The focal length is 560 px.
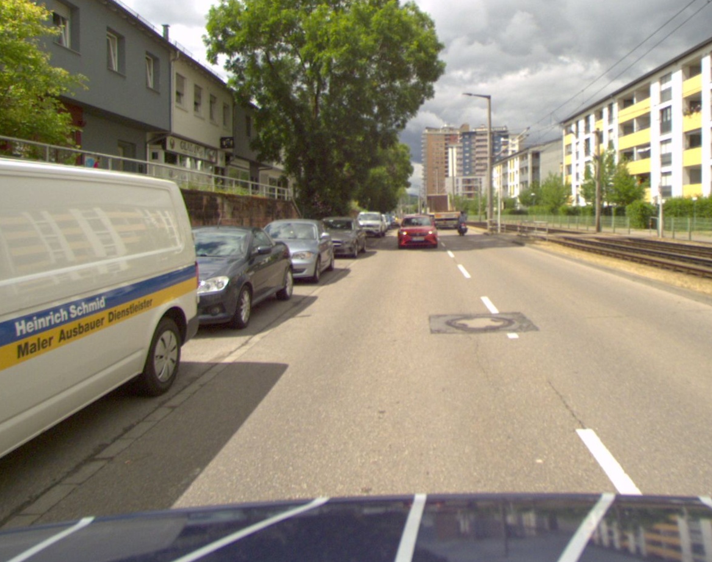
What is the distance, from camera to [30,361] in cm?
349

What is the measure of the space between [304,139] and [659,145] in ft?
111

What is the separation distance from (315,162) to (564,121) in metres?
55.8

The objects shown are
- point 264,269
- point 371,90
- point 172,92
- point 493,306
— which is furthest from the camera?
point 371,90

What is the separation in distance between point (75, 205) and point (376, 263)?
14.4 metres

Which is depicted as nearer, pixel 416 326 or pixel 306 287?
pixel 416 326

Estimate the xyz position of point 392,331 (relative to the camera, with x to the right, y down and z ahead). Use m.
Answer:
(0.57, 0.70, 8.02)

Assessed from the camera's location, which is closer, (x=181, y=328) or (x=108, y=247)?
(x=108, y=247)

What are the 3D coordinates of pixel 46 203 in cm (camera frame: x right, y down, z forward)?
(-195, -51, 378)

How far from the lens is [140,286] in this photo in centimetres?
468

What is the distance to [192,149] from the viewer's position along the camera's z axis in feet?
79.1

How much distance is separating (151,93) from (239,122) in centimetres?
1036

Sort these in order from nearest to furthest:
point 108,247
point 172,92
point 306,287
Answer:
point 108,247, point 306,287, point 172,92

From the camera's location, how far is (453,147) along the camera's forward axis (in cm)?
6633

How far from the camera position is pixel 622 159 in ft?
161

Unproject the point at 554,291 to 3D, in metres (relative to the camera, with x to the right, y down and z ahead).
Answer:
(4.12, 0.21, 11.13)

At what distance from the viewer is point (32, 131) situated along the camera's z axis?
8.18m

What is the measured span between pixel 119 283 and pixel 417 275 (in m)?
10.6

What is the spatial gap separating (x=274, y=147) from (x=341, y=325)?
20107 mm

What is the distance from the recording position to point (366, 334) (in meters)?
7.98

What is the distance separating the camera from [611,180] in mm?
49591

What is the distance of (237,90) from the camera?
25330 mm
